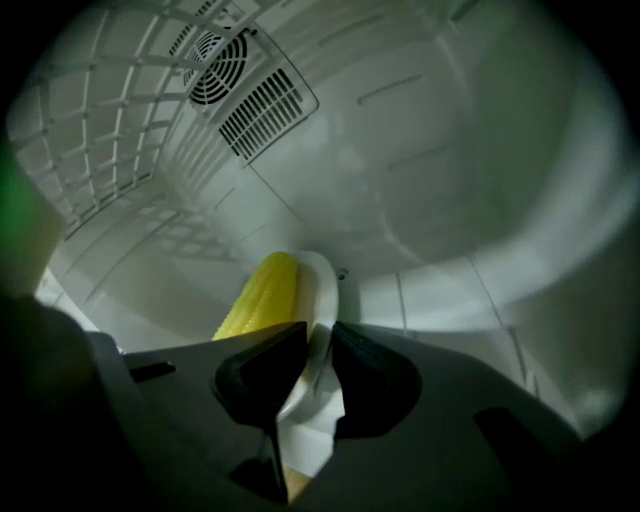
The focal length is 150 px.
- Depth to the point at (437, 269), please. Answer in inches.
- That's 4.3 inches.
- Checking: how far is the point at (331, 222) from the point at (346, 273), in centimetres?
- Around 5.8 centimetres.
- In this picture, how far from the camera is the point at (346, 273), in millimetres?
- Around 160 millimetres.
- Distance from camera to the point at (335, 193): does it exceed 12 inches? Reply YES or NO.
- NO
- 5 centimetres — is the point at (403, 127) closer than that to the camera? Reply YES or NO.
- NO
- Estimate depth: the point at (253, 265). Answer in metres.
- Close to 0.245 metres.
